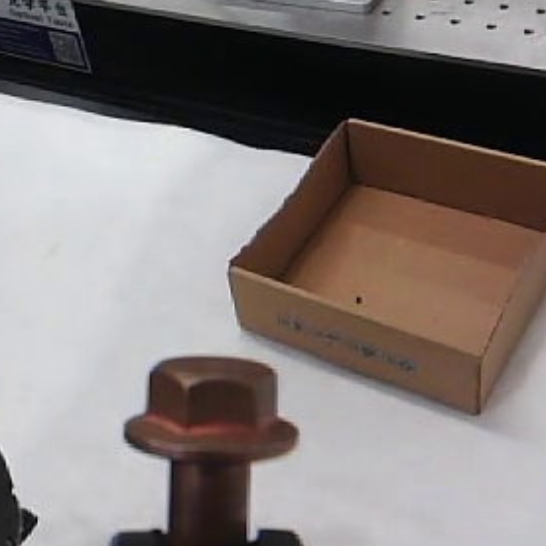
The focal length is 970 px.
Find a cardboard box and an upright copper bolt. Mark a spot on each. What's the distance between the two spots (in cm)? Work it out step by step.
Cardboard box: pixel (351, 316), depth ≈ 50.6 cm
Upright copper bolt: pixel (207, 466), depth ≈ 10.4 cm
Gap across the image ≈ 7.8 cm
Depth gap = 50.6 - 10.4 = 40.2 cm
Distance = √(gap across the image² + depth gap²) = √(7.8² + 40.2²) = 40.9 cm
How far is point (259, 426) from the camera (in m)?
0.11
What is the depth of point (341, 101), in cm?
70.2
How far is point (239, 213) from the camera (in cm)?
64.4
